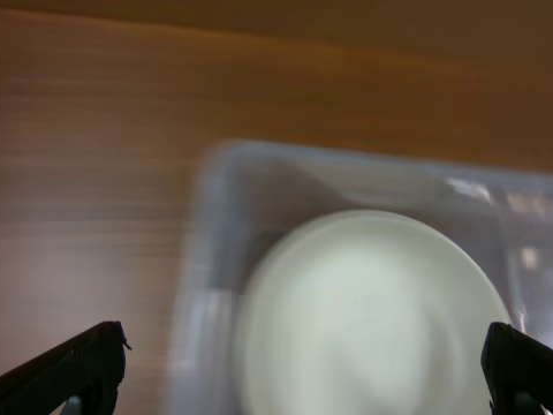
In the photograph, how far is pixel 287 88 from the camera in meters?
0.429

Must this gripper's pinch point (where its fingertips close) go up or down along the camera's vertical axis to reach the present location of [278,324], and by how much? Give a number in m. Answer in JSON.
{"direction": "down", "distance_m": 0.057}

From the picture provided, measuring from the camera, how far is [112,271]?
349 mm

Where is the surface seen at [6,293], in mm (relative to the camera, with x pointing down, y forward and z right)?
(74, 340, -232)

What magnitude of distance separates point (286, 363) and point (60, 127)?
0.325m

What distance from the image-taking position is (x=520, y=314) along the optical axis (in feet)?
1.135

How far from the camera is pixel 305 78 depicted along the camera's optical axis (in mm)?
435

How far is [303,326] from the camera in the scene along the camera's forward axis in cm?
30.2

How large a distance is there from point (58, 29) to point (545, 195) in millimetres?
583

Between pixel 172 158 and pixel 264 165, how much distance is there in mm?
94

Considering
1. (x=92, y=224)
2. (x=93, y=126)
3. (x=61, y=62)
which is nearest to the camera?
(x=92, y=224)

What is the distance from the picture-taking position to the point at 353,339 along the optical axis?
308 mm

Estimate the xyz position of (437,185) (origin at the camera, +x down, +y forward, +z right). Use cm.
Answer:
(-2.4, 39.1, 17.4)

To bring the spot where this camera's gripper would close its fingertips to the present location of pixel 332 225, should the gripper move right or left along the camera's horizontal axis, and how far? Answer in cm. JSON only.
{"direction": "right", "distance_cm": 3.9}

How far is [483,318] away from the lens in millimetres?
288

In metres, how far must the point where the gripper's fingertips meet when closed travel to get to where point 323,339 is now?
0.227

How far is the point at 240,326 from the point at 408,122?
0.287m

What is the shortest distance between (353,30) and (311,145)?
0.506ft

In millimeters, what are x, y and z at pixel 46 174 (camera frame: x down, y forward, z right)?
(-32, 381, -222)

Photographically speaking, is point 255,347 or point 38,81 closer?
point 255,347

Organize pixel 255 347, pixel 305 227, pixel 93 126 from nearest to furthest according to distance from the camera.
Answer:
pixel 255 347
pixel 305 227
pixel 93 126

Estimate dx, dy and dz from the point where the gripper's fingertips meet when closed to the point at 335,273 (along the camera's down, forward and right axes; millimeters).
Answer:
(22, 215, 43)

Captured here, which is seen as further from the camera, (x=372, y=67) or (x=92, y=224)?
(x=372, y=67)

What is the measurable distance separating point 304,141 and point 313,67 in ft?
0.334

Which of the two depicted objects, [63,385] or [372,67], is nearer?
[63,385]

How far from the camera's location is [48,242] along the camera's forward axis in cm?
35.7

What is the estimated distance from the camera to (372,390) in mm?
293
